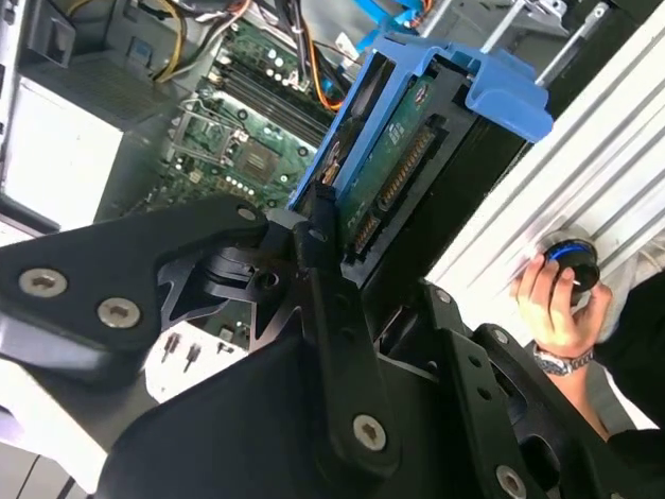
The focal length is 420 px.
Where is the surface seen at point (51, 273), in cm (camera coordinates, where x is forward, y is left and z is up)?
(6.7, 4.5, -0.4)

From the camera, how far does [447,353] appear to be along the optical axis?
9.4cm

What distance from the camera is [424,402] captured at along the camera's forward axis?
8.4 cm

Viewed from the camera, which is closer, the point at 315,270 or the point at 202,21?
the point at 315,270

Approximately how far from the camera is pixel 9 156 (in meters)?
0.337

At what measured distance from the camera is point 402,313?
4.95 inches

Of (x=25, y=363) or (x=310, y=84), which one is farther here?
(x=310, y=84)

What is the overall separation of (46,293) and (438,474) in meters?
0.069

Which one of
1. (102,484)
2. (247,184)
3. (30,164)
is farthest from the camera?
(247,184)

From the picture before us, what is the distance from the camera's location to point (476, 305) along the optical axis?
1.892ft

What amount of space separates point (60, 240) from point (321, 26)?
0.408 metres

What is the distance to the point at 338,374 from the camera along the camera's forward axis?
0.071 m

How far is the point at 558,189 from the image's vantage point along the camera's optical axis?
485mm

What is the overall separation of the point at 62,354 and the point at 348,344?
0.046 meters

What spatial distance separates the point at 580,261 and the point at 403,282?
1.424 ft

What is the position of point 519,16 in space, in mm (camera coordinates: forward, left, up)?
(325, -145, 182)

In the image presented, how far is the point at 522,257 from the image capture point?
53.4cm

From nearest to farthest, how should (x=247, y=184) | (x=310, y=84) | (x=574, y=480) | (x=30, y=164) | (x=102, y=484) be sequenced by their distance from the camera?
(x=102, y=484) < (x=574, y=480) < (x=30, y=164) < (x=310, y=84) < (x=247, y=184)

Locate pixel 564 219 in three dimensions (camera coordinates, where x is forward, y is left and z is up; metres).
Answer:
(0.503, -0.278, 0.036)

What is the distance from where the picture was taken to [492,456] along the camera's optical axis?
0.230 feet

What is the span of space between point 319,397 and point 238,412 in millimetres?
13

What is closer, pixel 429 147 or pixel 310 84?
pixel 429 147

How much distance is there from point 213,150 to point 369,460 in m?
0.455
